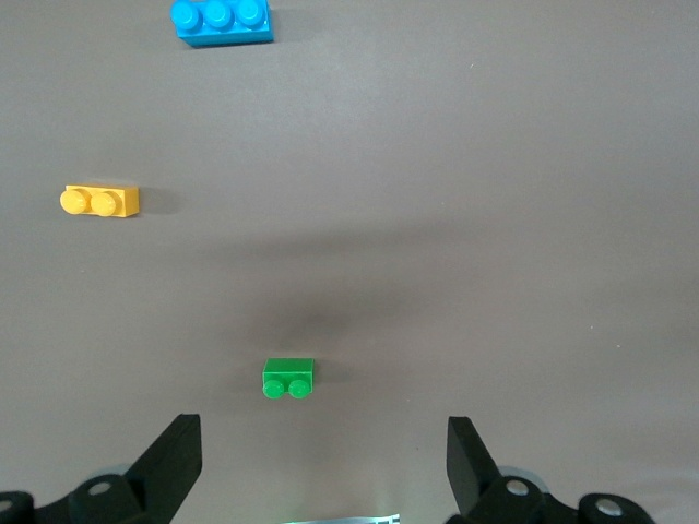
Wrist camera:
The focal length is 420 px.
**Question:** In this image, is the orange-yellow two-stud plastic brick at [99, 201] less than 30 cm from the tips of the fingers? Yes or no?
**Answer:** no

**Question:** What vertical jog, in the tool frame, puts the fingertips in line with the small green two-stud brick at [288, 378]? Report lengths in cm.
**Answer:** 11.5 cm down

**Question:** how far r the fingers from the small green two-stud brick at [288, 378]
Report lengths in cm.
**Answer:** ~39.8 cm

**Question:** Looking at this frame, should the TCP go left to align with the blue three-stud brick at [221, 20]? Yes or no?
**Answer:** yes

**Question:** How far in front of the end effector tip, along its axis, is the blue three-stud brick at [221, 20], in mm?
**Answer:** ~275 mm

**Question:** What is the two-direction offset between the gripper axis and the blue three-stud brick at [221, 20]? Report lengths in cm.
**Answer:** 12.0 cm left, then 28.3 cm up

